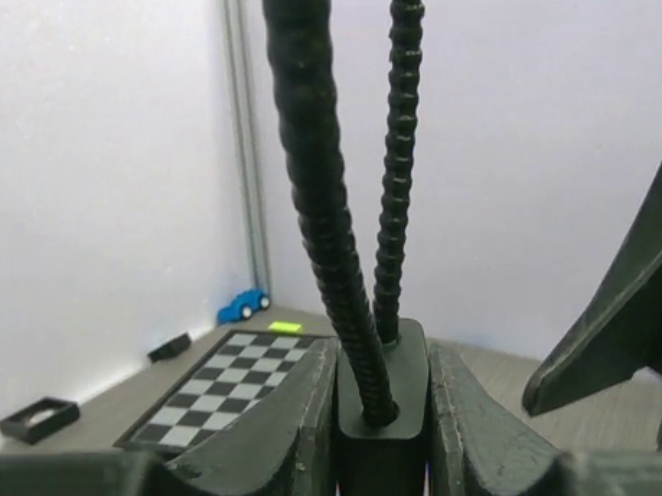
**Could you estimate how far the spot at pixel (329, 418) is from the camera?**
About 4.6 in

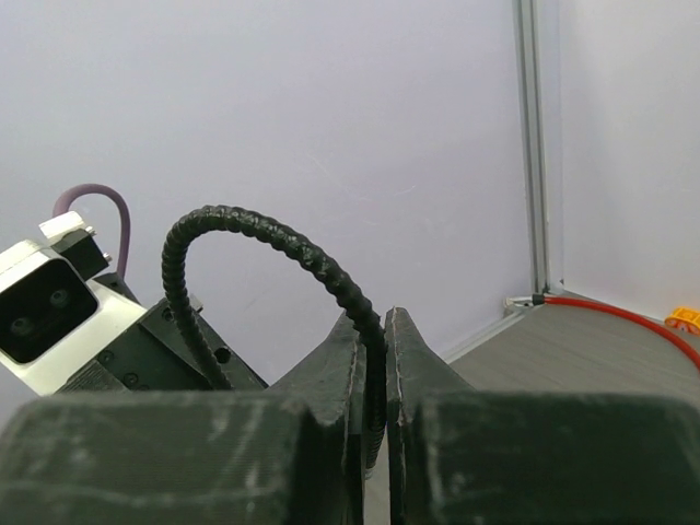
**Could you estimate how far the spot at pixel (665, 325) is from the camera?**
About 30.5 in

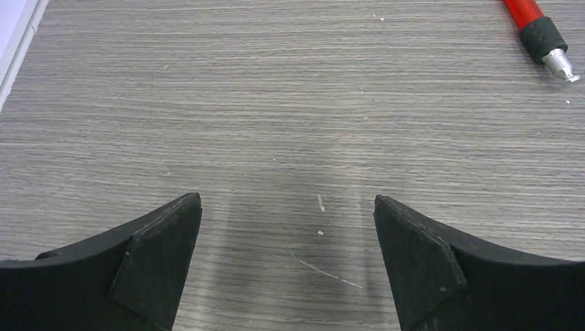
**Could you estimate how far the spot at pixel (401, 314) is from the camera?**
About 4.6 in

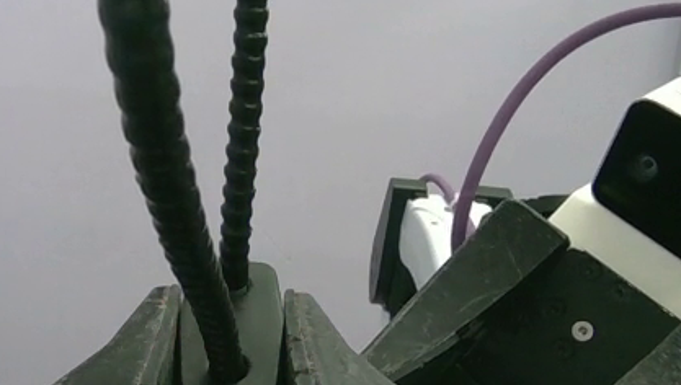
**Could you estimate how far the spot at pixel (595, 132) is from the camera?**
About 33.8 in

